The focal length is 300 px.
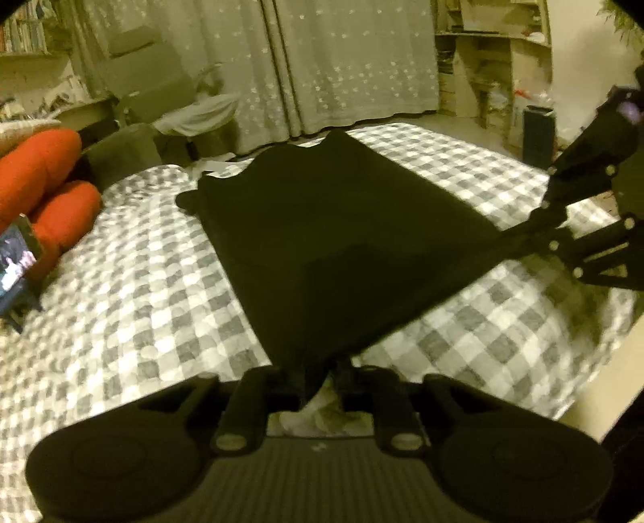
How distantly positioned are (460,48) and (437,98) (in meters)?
0.48

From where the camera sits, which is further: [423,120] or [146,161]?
[423,120]

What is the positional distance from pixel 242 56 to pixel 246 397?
2002 mm

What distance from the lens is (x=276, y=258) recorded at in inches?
8.94

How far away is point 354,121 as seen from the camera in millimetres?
1862

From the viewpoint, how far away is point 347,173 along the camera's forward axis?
311mm

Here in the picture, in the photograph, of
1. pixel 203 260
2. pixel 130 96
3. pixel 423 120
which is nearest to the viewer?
pixel 203 260

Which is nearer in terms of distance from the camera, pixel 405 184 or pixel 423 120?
pixel 405 184

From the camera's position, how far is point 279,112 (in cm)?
169.5

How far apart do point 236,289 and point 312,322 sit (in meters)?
0.07

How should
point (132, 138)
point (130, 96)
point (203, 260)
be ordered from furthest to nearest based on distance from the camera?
1. point (130, 96)
2. point (132, 138)
3. point (203, 260)

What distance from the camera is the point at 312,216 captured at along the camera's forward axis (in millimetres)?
261

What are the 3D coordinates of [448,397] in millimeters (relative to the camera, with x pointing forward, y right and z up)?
(76, 37, -32)

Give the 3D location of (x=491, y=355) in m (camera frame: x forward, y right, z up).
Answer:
(0.151, 0.101, -0.042)

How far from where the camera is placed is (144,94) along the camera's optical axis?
1.15m

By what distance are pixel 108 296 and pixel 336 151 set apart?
31.5 cm

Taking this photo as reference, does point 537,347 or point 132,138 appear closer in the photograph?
point 537,347

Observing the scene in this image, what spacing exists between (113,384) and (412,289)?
220 millimetres

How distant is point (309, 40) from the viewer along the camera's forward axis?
1.44 m

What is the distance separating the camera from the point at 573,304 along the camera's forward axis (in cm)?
16.4

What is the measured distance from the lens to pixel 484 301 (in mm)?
179

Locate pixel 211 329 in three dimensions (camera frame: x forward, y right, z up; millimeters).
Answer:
(203, -76, -32)

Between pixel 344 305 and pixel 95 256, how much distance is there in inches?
13.61
